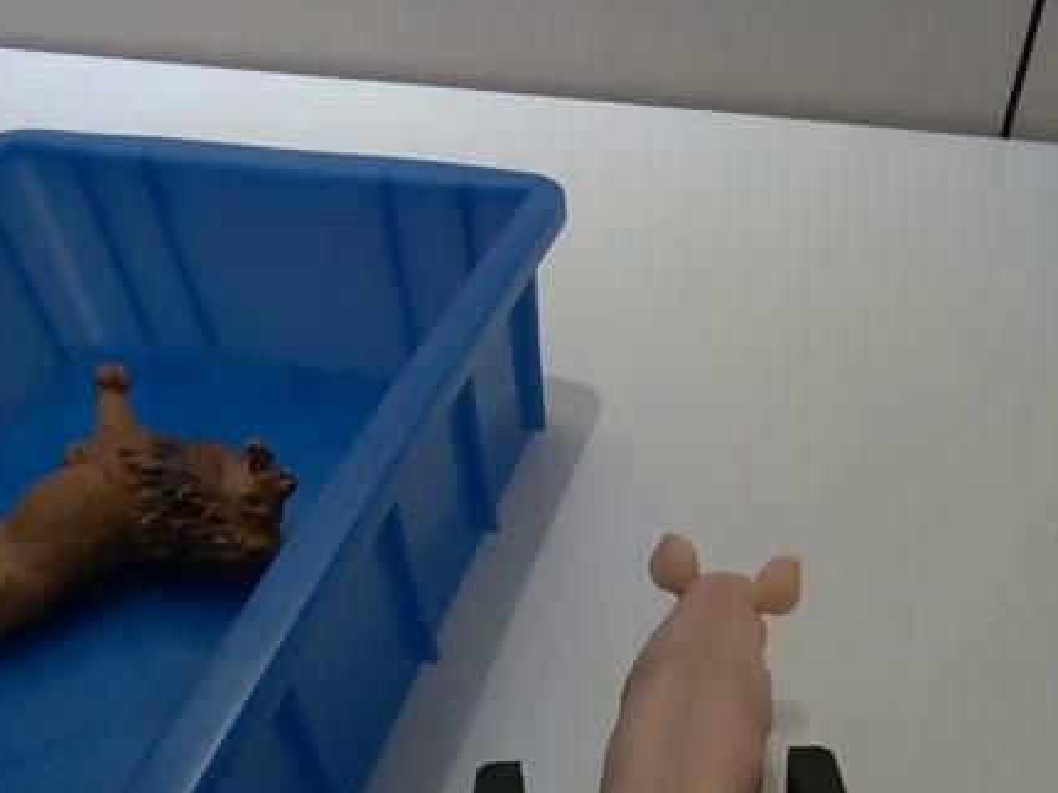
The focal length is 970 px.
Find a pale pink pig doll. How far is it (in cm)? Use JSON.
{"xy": [681, 777], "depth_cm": 15.5}
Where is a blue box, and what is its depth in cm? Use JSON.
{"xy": [244, 160], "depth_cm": 27.0}
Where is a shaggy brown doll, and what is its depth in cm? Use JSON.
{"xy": [84, 533], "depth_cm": 23.7}
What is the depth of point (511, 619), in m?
0.246
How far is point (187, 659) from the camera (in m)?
0.234
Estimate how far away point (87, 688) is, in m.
0.227
